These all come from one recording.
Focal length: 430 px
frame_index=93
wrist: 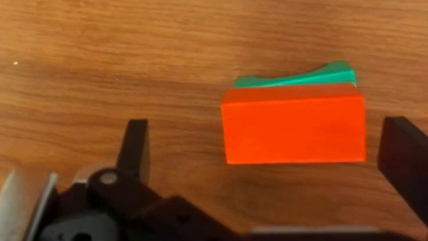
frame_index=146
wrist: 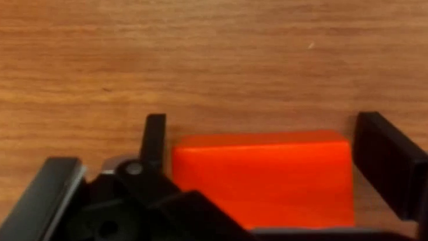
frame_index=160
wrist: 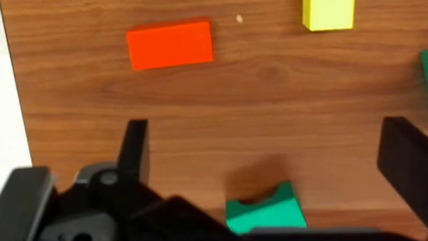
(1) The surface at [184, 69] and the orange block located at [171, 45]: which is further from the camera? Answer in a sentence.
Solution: Of the surface at [184, 69] and the orange block located at [171, 45], the camera is farther from the surface at [184, 69].
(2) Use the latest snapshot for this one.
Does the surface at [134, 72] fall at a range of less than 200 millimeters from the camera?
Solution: no
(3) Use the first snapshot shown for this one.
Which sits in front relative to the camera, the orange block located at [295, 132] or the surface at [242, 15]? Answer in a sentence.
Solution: Looking at the orange block located at [295, 132] and the surface at [242, 15], the camera sits closer to the orange block located at [295, 132].
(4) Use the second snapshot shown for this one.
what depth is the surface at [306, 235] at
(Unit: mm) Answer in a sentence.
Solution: The z-distance from the camera to the surface at [306, 235] is 98 millimeters.
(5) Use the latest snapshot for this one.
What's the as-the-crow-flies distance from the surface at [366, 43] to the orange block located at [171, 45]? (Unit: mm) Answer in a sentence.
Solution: The direct distance between the surface at [366, 43] and the orange block located at [171, 45] works out to 151 millimeters.
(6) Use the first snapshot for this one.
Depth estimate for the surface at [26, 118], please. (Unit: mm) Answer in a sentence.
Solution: The surface at [26, 118] is at a depth of 290 millimeters.
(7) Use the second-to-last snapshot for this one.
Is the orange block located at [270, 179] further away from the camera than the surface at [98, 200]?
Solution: yes
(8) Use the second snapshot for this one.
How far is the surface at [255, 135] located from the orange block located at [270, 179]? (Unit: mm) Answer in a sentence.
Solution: The distance of the surface at [255, 135] from the orange block located at [270, 179] is about 30 millimeters.
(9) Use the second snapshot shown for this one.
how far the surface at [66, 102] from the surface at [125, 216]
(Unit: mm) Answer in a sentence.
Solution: The surface at [66, 102] and the surface at [125, 216] are 96 millimeters apart.
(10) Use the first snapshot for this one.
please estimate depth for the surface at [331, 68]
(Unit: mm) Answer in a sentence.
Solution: The depth of the surface at [331, 68] is 237 millimeters.
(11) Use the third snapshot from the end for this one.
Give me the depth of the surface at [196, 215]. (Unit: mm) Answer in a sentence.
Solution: Along the camera's viewing axis, the surface at [196, 215] is 93 millimeters out.
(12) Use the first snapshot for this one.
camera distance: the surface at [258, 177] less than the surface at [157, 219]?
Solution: no
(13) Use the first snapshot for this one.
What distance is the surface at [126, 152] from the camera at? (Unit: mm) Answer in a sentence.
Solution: The picture puts the surface at [126, 152] at a depth of 130 millimeters.
